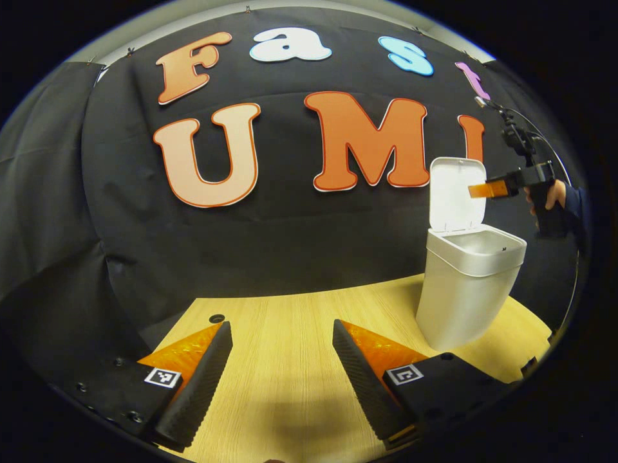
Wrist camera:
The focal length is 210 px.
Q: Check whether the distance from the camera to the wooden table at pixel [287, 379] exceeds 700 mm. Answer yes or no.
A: no
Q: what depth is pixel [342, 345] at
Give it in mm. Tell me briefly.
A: Depth: 119 mm.
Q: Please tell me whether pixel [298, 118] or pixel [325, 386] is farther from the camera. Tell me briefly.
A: pixel [298, 118]
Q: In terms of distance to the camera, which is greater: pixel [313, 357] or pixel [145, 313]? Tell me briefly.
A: That's pixel [145, 313].
